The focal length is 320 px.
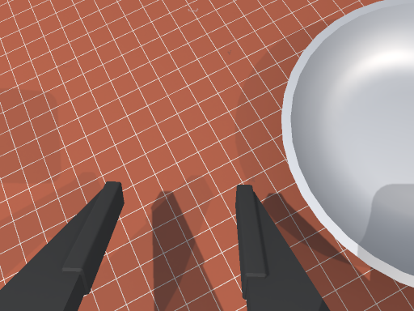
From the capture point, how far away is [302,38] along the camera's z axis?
0.135m

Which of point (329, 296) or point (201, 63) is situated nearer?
point (329, 296)

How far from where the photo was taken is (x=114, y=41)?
0.142 metres

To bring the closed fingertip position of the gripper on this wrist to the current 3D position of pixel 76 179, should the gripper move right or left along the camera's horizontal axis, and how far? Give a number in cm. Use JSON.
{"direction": "left", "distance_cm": 4.2}

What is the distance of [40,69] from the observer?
0.141 metres

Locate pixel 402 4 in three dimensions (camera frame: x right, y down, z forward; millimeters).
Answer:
(70, -54, 114)

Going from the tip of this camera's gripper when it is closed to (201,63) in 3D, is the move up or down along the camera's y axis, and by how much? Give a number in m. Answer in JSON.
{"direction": "up", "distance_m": 0.051}

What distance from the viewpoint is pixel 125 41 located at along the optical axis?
14.2 centimetres

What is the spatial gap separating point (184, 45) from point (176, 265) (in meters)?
0.090

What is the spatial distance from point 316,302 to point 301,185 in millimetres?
40

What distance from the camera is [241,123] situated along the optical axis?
4.96 inches

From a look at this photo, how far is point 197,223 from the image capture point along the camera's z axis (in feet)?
0.380

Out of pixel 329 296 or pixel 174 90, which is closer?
pixel 329 296

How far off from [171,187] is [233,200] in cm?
2.4

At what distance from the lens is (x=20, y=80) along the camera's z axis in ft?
0.459

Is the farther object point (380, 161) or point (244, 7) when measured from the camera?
point (244, 7)

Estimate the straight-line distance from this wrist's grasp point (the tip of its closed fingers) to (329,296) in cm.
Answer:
6.0

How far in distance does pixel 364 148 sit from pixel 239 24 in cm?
7.4

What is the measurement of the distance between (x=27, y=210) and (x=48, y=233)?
0.013m

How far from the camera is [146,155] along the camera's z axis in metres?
0.125

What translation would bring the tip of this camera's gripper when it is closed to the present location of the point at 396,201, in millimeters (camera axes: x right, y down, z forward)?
(73, 4, 10)

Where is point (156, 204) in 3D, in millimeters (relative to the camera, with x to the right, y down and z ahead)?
(-19, 18, 119)

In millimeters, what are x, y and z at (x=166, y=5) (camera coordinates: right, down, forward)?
(-19, -68, 146)

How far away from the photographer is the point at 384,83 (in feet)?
0.400

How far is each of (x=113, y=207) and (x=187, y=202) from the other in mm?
34
